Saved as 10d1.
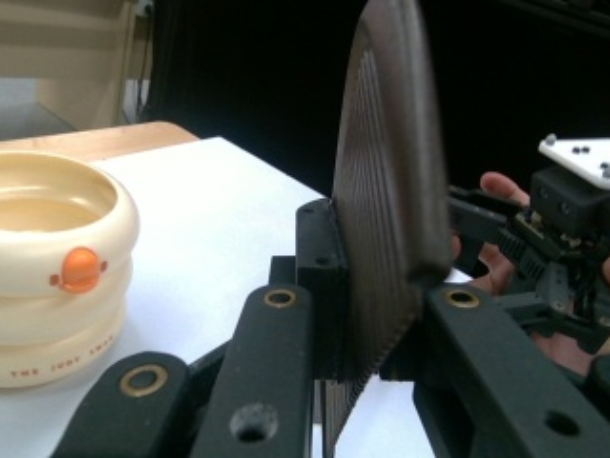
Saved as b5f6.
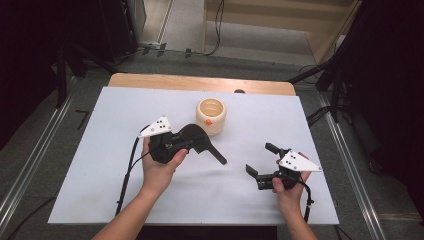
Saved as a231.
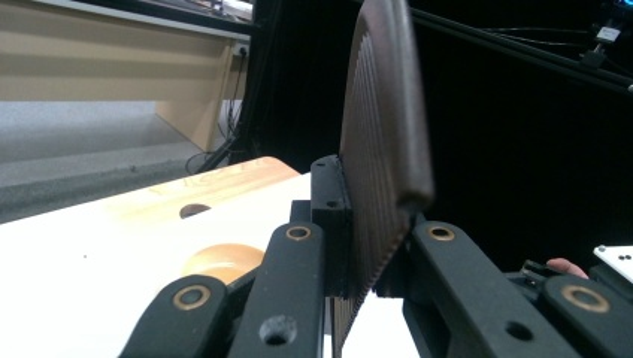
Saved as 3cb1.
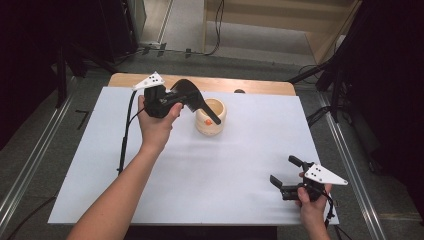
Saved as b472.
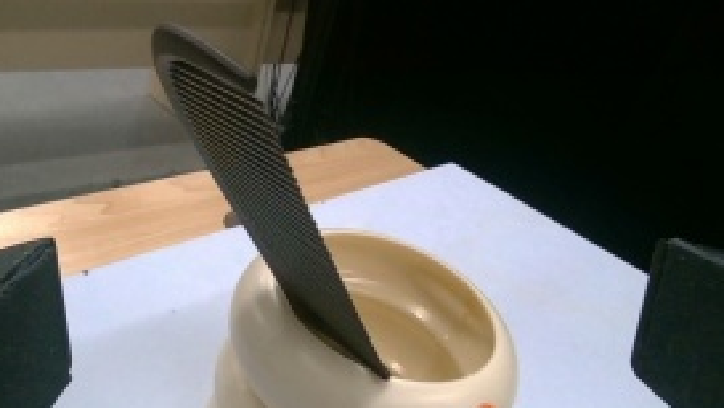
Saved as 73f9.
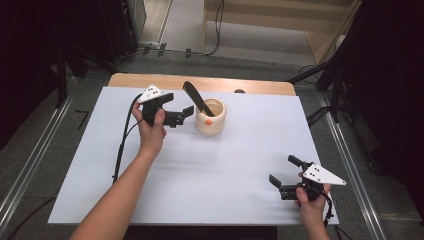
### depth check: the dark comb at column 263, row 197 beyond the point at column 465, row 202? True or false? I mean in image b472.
False.

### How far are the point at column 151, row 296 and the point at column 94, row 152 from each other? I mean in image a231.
165.1 centimeters.

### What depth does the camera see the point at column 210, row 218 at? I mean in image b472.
42.5 centimeters.

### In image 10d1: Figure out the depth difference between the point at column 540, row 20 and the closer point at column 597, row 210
68.8 centimeters.

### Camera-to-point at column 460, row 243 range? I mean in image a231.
7.2 centimeters.

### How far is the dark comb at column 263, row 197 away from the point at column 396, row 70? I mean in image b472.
134.8 centimeters.

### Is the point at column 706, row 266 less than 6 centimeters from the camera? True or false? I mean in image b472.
False.

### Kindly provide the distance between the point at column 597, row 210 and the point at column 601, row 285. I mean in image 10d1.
4.7 centimeters.

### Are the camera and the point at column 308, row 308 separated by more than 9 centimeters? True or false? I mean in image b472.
True.

